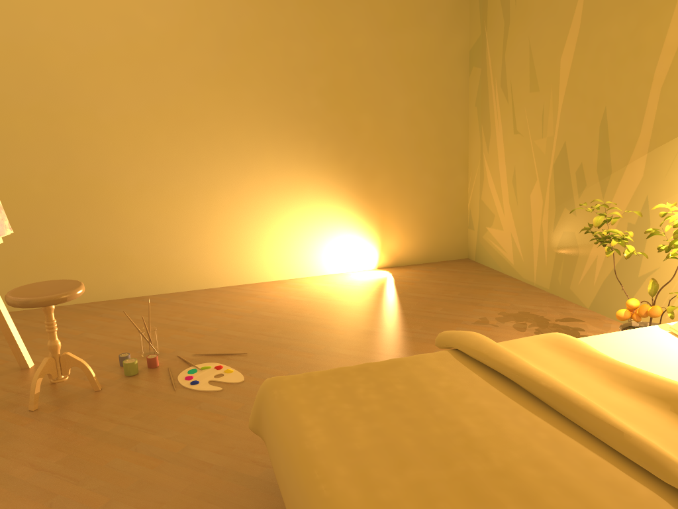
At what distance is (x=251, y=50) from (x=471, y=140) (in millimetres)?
1999

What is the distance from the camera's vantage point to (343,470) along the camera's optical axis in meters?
1.47

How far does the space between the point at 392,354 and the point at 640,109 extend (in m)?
1.94

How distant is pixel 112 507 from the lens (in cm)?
205

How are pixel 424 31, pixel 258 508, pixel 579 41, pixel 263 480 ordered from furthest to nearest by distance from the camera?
pixel 424 31
pixel 579 41
pixel 263 480
pixel 258 508

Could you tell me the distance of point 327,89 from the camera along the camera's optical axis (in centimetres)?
469

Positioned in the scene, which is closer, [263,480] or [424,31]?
[263,480]

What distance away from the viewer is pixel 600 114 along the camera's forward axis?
3.58 metres

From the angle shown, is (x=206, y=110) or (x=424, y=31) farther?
(x=424, y=31)

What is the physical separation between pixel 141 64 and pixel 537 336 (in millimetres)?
3421

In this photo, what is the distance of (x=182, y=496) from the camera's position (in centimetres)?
209

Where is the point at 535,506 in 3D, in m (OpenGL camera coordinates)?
(0.44, -0.56, -1.31)

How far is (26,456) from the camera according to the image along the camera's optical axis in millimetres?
2387

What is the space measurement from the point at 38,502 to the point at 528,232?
358cm

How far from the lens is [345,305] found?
13.7 ft

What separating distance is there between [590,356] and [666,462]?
0.68 m

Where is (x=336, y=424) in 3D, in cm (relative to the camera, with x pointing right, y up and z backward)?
(-1, -49, -169)

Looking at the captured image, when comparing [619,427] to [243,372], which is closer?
[619,427]

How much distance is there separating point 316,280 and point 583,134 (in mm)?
2289

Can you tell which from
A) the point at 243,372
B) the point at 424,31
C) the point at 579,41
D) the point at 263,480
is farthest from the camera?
the point at 424,31

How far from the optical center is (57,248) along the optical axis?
14.3 feet

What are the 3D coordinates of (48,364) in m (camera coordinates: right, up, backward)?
(-1.41, -0.53, -2.85)

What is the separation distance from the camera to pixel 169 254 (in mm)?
4600
